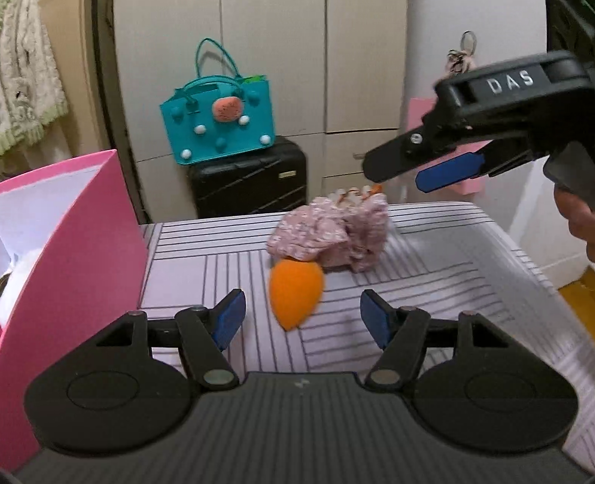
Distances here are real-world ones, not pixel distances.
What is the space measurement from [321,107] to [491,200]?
0.662 meters

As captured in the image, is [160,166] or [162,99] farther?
[160,166]

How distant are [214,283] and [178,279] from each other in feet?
0.113

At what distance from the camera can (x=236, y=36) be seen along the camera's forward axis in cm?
70.6

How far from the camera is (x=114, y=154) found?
18.3 cm

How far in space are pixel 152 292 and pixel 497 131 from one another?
26.6cm

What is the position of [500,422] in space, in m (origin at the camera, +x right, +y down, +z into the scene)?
(0.040, 0.037, 0.037)

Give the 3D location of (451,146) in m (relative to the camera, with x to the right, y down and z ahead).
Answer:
(0.072, -0.044, 0.113)

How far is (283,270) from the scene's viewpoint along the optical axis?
7.67 inches

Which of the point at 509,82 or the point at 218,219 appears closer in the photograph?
the point at 509,82

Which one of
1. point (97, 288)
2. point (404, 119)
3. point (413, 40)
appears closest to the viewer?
point (97, 288)

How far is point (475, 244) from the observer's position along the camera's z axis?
0.272 m

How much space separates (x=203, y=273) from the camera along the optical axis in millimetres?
240

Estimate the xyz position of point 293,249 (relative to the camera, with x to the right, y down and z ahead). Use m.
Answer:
(-0.003, 0.005, 0.197)

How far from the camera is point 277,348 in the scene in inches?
7.25

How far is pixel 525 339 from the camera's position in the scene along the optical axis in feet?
0.561

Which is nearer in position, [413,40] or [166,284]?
[166,284]

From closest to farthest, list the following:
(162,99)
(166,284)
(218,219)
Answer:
(166,284) < (218,219) < (162,99)

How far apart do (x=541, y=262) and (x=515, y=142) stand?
3.332 feet

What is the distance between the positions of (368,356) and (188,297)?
5.73 inches

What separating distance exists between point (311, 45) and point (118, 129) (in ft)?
2.723

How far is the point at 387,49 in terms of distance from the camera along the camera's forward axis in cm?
85.6

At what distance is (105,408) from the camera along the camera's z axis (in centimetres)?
4.1
